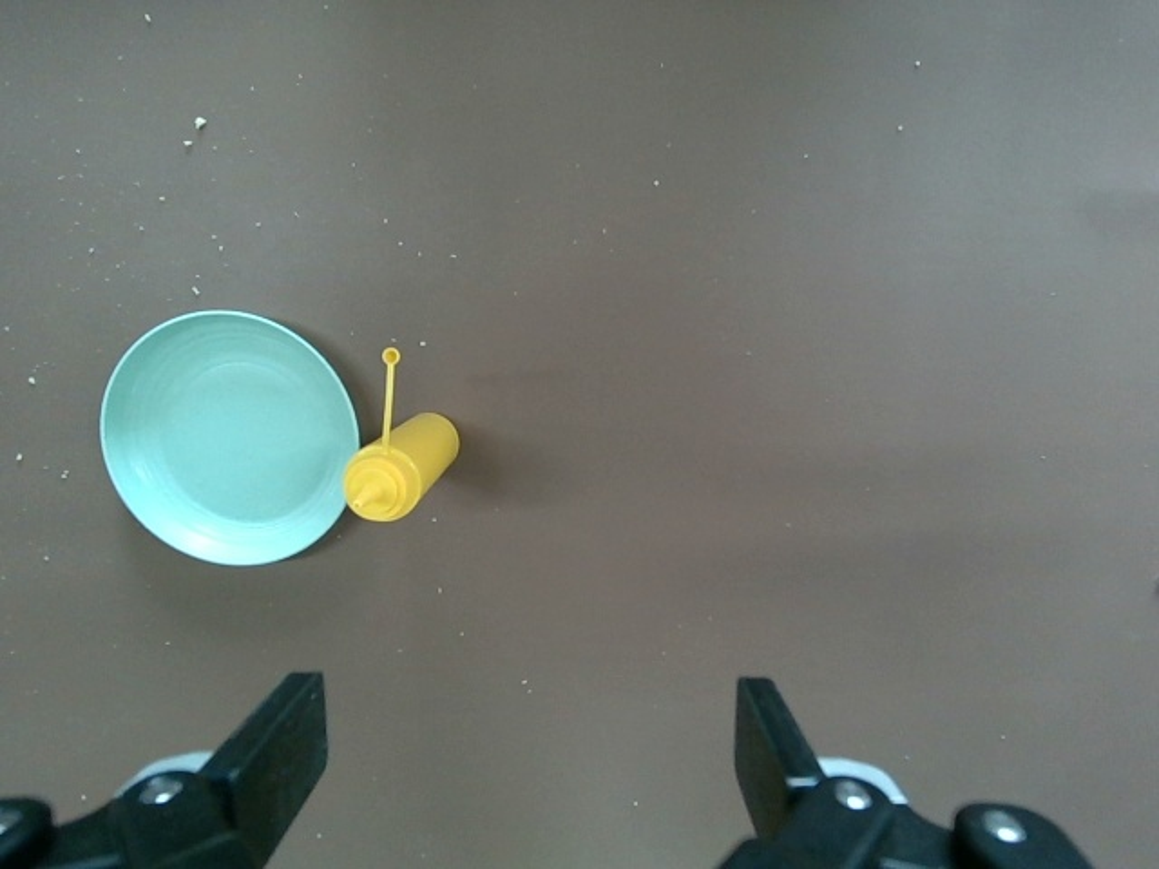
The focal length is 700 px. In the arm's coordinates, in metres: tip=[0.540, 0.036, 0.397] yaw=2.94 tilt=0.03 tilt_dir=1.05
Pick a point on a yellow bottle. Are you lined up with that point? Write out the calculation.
Yellow bottle: pixel (395, 469)
Where the gripper would land: (570, 441)
Offset right in the picture ≈ -0.098 m
Offset up in the picture ≈ 0.007 m (measured in the arm's xy plane; from this camera angle, the point appears below the landing spot)
Picture right, in the arm's axes = (cos(yaw), sin(yaw)) = (cos(2.94), sin(2.94)) = (-0.980, 0.200)
Picture up, in the arm's axes = (-sin(yaw), cos(yaw)) = (-0.200, -0.980)
Move = offset right * picture right + offset up * picture up = -0.098 * (-0.980, 0.200) + 0.007 * (-0.200, -0.980) = (0.095, -0.026) m
New position = tip + move = (0.540, 0.036) + (0.095, -0.026) = (0.635, 0.010) m
Length of the move = sqrt(0.095^2 + (-0.026)^2) = 0.098 m
Lined up (within 0.02 m)? 0.098 >= 0.02, so no
